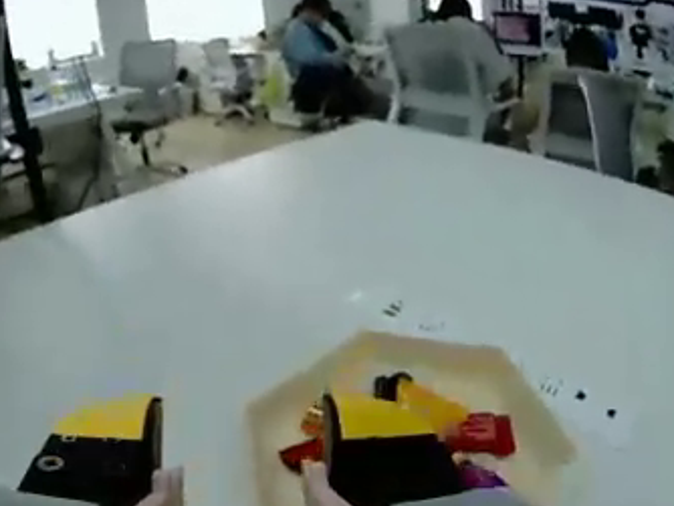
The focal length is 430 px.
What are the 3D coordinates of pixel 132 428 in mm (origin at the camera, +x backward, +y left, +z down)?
(-81, 42, 40)

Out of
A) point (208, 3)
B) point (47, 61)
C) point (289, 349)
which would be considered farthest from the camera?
point (208, 3)

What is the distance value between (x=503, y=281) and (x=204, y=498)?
1.168ft

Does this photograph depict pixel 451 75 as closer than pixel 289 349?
No

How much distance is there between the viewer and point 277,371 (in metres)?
0.33

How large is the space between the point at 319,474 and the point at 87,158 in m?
2.71

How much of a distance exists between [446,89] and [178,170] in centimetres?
191.0

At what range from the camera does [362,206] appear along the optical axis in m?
0.61

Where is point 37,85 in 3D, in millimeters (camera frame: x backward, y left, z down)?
(-1898, 1721, -961)

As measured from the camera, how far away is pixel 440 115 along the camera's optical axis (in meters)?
1.72

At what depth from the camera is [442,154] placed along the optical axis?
2.665 feet

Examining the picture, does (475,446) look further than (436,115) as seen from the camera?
No

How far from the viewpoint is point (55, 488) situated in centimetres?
5.5

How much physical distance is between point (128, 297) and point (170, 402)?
0.16m

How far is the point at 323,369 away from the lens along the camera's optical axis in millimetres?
306

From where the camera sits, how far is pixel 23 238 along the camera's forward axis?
1.676ft

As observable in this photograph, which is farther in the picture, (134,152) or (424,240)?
(134,152)

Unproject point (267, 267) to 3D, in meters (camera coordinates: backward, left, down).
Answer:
(-0.473, 0.077, 0.016)

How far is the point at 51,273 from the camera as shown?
439 mm

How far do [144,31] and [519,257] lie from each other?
16.081 feet

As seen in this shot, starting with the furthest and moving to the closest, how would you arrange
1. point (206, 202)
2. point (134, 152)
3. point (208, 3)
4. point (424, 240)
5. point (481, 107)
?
point (208, 3), point (134, 152), point (481, 107), point (206, 202), point (424, 240)

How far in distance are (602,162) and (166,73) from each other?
260.8cm

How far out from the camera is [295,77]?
7.966 ft
